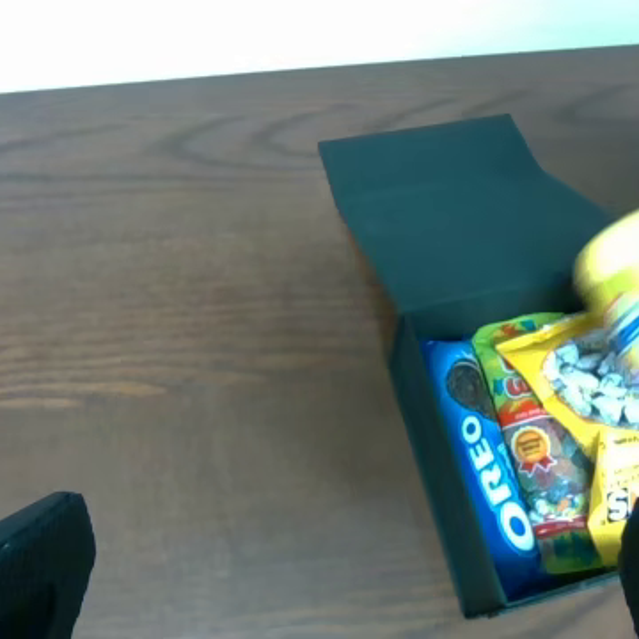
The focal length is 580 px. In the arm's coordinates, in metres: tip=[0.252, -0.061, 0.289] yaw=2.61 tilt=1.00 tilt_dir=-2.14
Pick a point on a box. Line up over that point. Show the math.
Box: at (473, 229)
Where the gripper would land: (323, 625)
Error right in the picture: about 0.110 m
Error up in the picture: about 0.277 m
Picture right, in the arm's axes = (cos(yaw), sin(yaw)) = (cos(2.61), sin(2.61)) = (-0.862, 0.507)
Picture up, in the arm's axes = (-sin(yaw), cos(yaw)) = (-0.507, -0.862)
Move = error right * picture right + error up * picture up = 0.110 * (-0.862, 0.507) + 0.277 * (-0.507, -0.862) = (-0.235, -0.183) m
Target = tip + move = (0.252, -0.061) + (-0.235, -0.183) = (0.017, -0.244) m
Distance to move = sqrt((-0.235)^2 + (-0.183)^2) = 0.298 m
Already lined up (within 0.02 m)? 0.298 >= 0.02, so no
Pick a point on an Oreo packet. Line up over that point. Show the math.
Oreo packet: at (451, 364)
Where the gripper would land: (323, 625)
Error right in the picture: about 0.082 m
Error up in the picture: about 0.156 m
Picture right, in the arm's axes = (cos(yaw), sin(yaw)) = (cos(2.61), sin(2.61)) = (-0.862, 0.507)
Picture up, in the arm's axes = (-sin(yaw), cos(yaw)) = (-0.507, -0.862)
Move = error right * picture right + error up * picture up = 0.082 * (-0.862, 0.507) + 0.156 * (-0.507, -0.862) = (-0.150, -0.093) m
Target = tip + move = (0.252, -0.061) + (-0.150, -0.093) = (0.102, -0.154) m
Distance to move = sqrt((-0.150)^2 + (-0.093)^2) = 0.176 m
Already lined up (within 0.02 m)? 0.176 >= 0.02, so no
